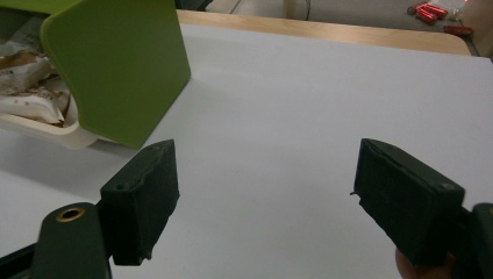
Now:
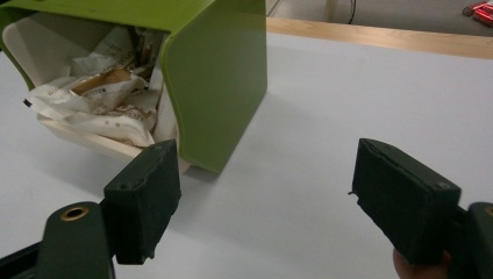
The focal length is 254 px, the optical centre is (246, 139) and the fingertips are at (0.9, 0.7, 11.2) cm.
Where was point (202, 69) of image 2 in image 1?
[96, 50]
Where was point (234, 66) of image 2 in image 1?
[139, 51]
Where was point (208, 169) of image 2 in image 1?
[121, 143]
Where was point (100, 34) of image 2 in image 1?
[18, 24]
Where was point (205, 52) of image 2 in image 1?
[97, 35]
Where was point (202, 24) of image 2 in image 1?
[89, 10]
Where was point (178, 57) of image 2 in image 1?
[62, 37]
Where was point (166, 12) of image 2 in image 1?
out of view
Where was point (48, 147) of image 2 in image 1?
out of view
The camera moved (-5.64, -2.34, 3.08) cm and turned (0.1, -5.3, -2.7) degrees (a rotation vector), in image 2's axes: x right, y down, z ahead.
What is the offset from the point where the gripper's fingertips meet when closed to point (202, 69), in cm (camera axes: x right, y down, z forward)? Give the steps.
Same point in image 1: (96, 50)
Lens distortion: small
Corrected for the turn = (96, 50) rotated by (-0.1, 5.3, 2.7) degrees = (130, 49)
Shift in x = 130 − 202 = -72 px
Pixels from centre = 130 − 246 = -116 px
Depth = (focal length × move right − pixels from centre × move ahead) ÷ shift = (254 × (-5.64) − (-116) × 3.08) ÷ (-72) = (-1432.56 − (-357.28)) ÷ (-72) = -1075.28 ÷ (-72) = 14.9 cm
Right of the camera = (x − centre x) × depth ÷ focal length = (202 − 246) × 14.9 ÷ 254 = -2.6 cm
Down from the camera = (y − centre y) × depth ÷ focal length = (69 − 139) × 14.9 ÷ 254 = -4.1 cm
Offset = (right, down, depth) − fingertips = (-2.6, -4.1, 14.9) − (0.9, 0.7, 11.2) = (-3.5, -4.8, 3.7) cm
If I closed now, would that point be between the fingertips? no
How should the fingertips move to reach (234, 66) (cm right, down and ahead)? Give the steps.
Same point in image 1: (139, 51)
Lens distortion: small
Corrected for the turn = (139, 51) rotated by (-0.1, 5.3, 2.7) degrees = (170, 50)
Shift in x = 170 − 234 = -64 px
Pixels from centre = 170 − 246 = -76 px
Depth = (focal length × move right − pixels from centre × move ahead) ÷ shift = (254 × (-5.64) − (-76) × 3.08) ÷ (-64) = (-1432.56 − (-234.08)) ÷ (-64) = -1198.48 ÷ (-64) = 18.7 cm
Right of the camera = (x − centre x) × depth ÷ focal length = (234 − 246) × 18.7 ÷ 254 = -0.9 cm
Down from the camera = (y − centre y) × depth ÷ focal length = (66 − 139) × 18.7 ÷ 254 = -5.4 cm
Offset = (right, down, depth) − fingertips = (-0.9, -5.4, 18.7) − (0.9, 0.7, 11.2) = (-1.8, -6.1, 7.5) cm
If I closed now, would that point be between the fingertips? no
